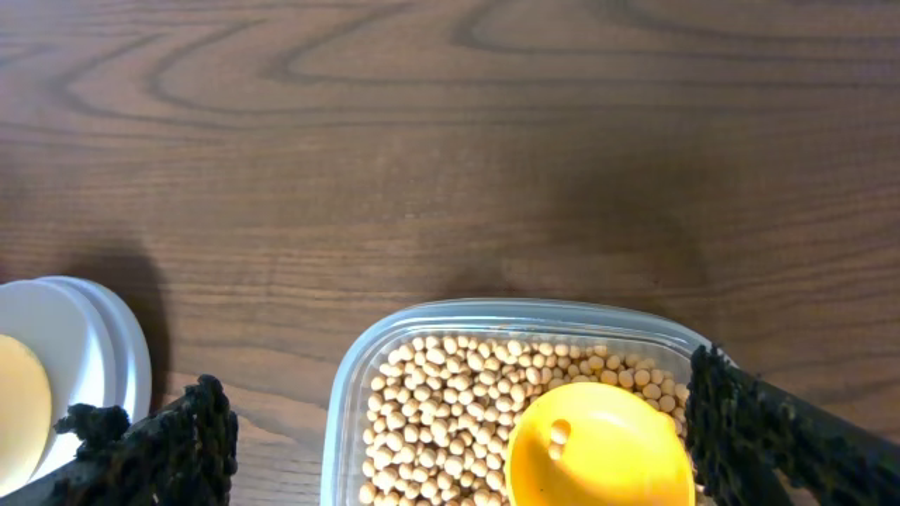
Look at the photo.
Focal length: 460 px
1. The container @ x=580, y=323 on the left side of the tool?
no
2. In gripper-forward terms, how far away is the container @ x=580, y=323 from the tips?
78 millimetres
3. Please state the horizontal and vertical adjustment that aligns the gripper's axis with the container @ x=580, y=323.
52 millimetres to the right / 28 millimetres down
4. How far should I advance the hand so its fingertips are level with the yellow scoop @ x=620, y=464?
53 millimetres
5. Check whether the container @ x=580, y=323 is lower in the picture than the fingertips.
no
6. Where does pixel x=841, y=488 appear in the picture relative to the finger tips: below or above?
below
